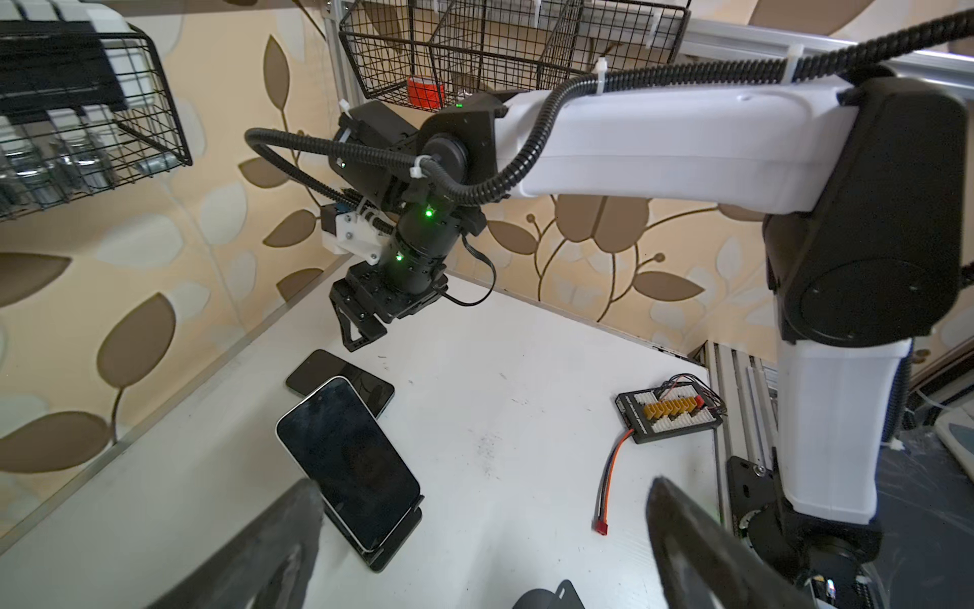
The phone at (348,464) sits 269 mm from the gripper's fingertips.
